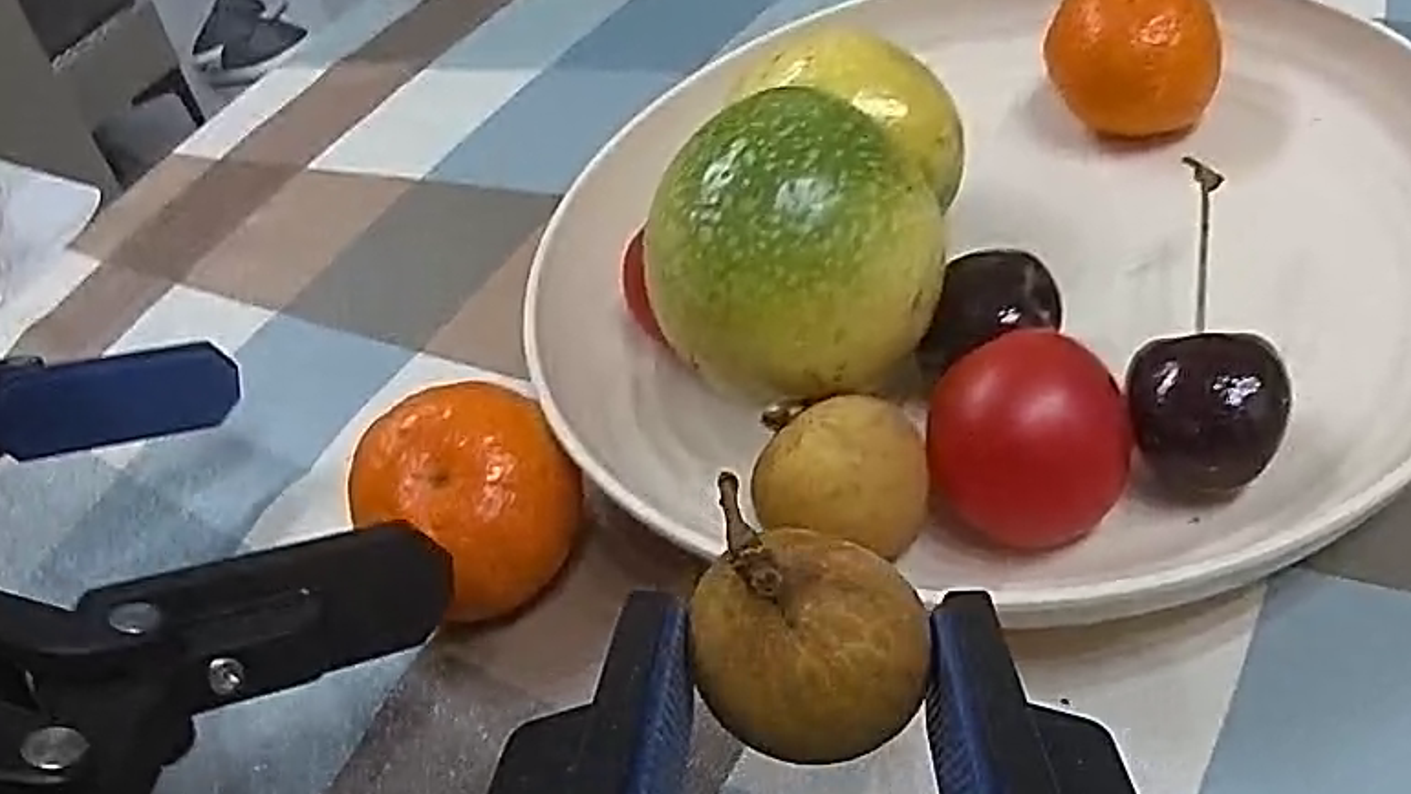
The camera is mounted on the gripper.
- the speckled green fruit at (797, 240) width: 47 millimeters
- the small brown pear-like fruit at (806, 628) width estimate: 26 millimeters
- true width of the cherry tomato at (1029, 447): 32 millimeters
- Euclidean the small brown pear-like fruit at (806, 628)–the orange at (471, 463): 89 millimeters
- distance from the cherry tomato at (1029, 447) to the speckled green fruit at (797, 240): 45 millimeters
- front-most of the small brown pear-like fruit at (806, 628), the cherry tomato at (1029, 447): the small brown pear-like fruit
